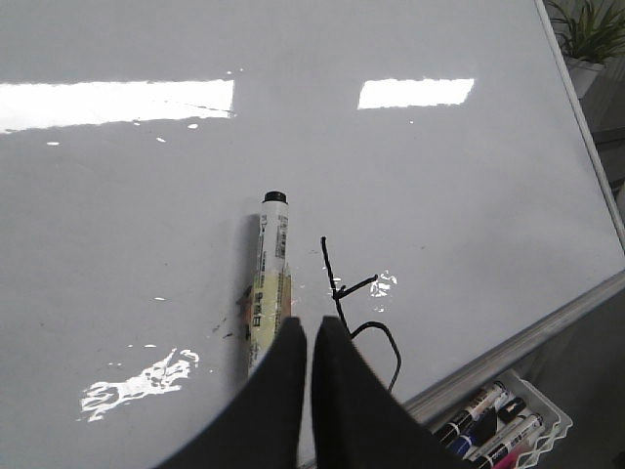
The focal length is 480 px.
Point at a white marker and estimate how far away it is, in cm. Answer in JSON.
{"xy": [271, 283], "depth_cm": 27.9}
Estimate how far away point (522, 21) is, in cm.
55.3
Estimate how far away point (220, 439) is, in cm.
6.7
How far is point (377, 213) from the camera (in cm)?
34.8
